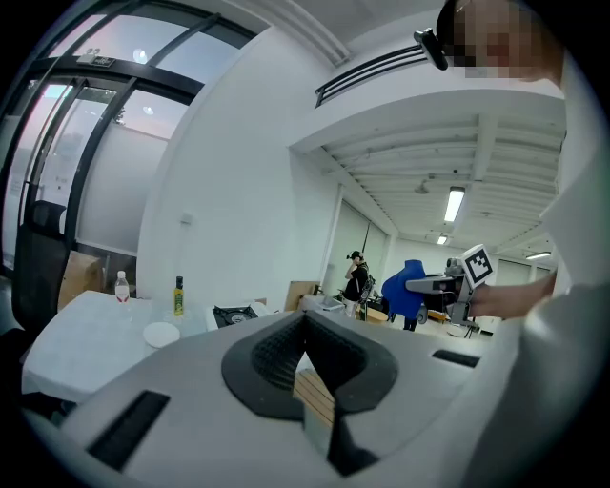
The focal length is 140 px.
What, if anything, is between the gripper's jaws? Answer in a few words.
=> A small block with striped sides
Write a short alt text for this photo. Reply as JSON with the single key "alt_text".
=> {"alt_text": "Fisheye view from a gripper in a white room, with a table by glass doors on the left and people in the background and at right."}
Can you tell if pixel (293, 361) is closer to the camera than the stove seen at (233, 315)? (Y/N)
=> Y.
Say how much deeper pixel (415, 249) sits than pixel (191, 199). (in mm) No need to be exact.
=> About 3245 millimeters.
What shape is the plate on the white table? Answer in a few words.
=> Round
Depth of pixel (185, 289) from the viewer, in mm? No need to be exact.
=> About 1083 millimeters.
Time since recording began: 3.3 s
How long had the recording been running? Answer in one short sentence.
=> The recording had been running for 3.3 seconds.
